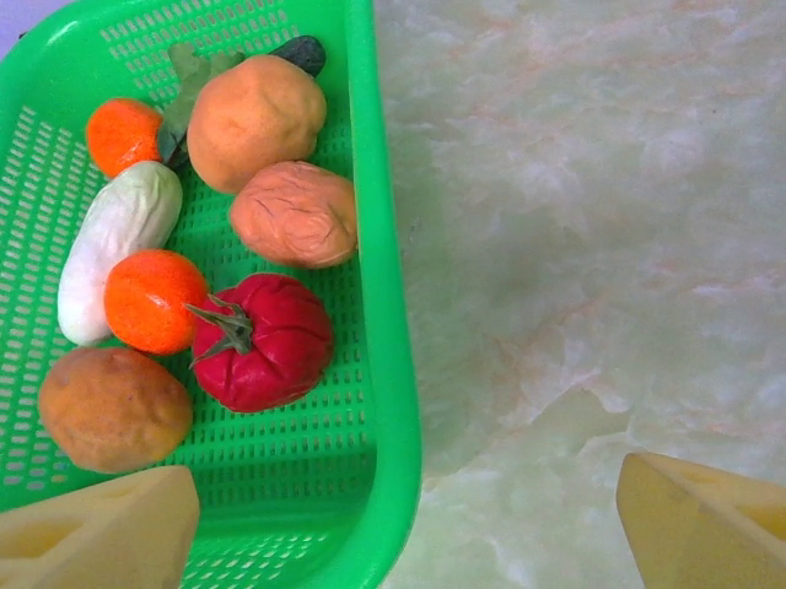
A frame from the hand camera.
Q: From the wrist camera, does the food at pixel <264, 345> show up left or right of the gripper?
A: left
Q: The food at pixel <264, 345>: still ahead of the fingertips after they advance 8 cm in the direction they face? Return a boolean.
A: True
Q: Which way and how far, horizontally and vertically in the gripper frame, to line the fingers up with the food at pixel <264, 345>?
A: Left: 6.4 cm, then down: 4.4 cm
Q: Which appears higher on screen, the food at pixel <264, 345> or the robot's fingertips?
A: The food at pixel <264, 345>
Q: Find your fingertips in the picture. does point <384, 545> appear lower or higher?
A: Lower
